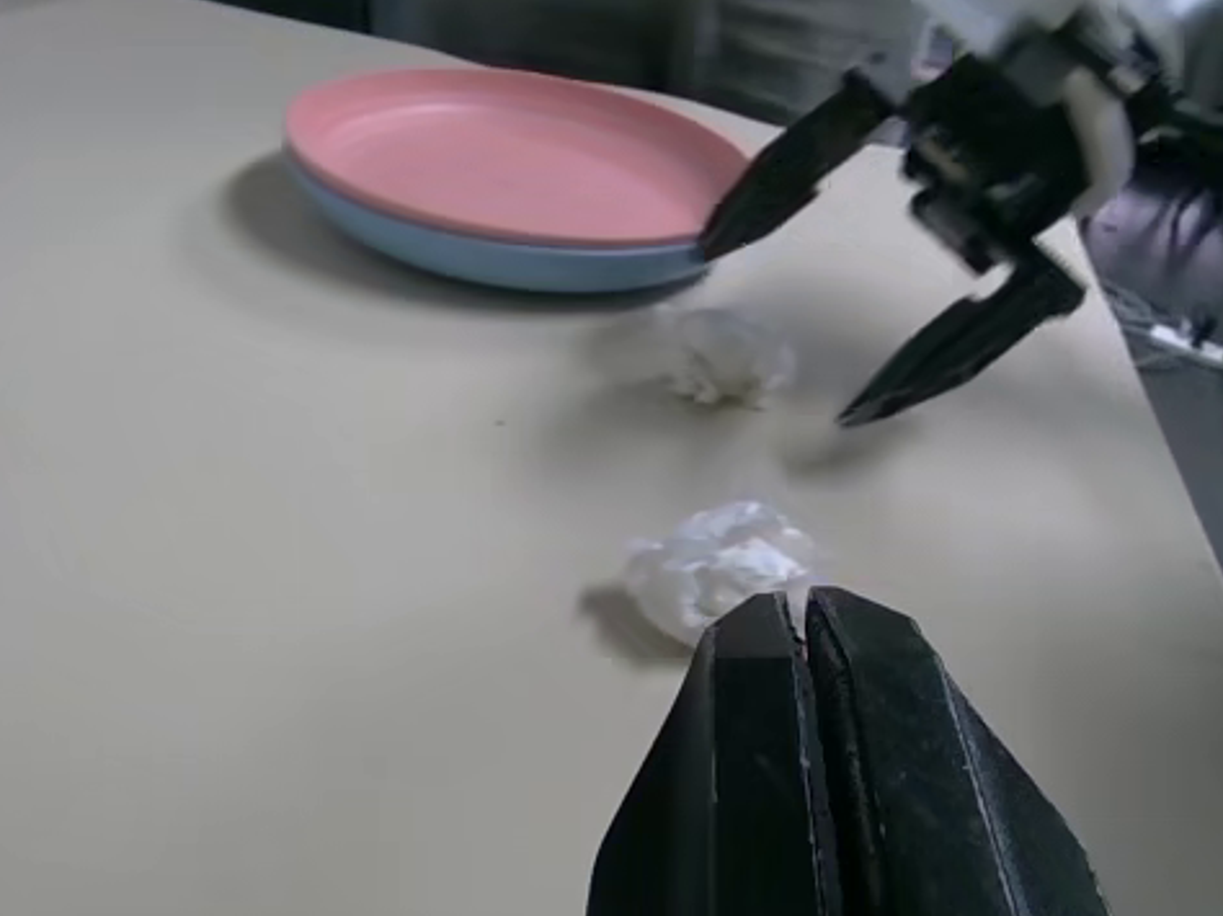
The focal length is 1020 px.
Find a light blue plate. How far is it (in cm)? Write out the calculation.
Location: (540, 269)
Edges: (319, 207), (670, 283)
Span in the image = √((670 − 319)² + (283 − 207)²) = 359 px
Physical span ≈ 12.4 cm
Distance = focal length × physical span ÷ span in the image = 1020 × 12.4 ÷ 359 = 35.2 cm
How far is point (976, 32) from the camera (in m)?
0.273
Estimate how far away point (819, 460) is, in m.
0.321
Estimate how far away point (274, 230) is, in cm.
37.2
